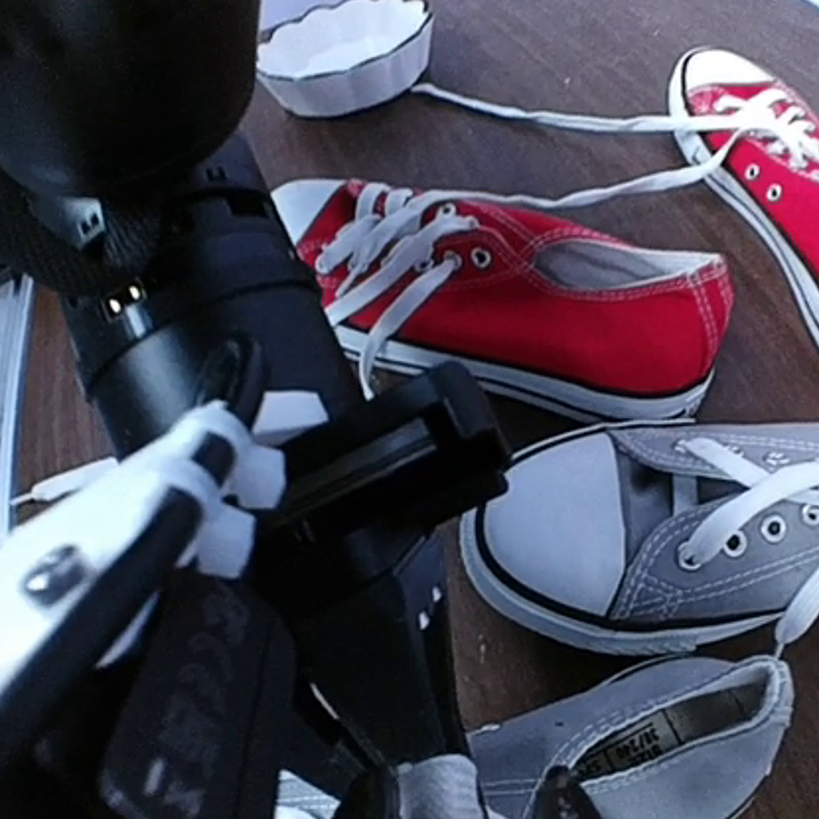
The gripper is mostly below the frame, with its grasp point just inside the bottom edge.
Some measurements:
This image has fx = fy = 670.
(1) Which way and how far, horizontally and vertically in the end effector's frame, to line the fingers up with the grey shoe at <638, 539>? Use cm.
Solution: To center the grey shoe at <638, 539> on the tool axis, the gripper moves 5.9cm right and 3.0cm down.
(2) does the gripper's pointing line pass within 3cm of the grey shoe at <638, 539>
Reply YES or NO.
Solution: NO
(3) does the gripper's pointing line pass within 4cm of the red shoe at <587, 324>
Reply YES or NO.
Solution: NO
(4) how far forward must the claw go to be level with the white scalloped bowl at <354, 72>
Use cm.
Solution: To be level with the white scalloped bowl at <354, 72>, the gripper must still advance 40.2cm.
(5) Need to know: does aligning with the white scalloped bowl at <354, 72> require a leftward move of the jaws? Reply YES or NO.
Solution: YES
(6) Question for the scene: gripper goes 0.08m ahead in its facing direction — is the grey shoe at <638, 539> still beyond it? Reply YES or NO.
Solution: YES
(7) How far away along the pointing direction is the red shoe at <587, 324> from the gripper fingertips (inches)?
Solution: The gripper's remaining advance to be level with the red shoe at <587, 324> is 7.7in.
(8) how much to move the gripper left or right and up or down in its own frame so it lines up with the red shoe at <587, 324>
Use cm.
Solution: To line the gripper up with the red shoe at <587, 324> in its own frame, it should move 5.1cm right and 2.4cm up.
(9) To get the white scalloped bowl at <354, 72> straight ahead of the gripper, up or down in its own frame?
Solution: To aim directly at the white scalloped bowl at <354, 72>, the end effector must shift, in its own frame, up.
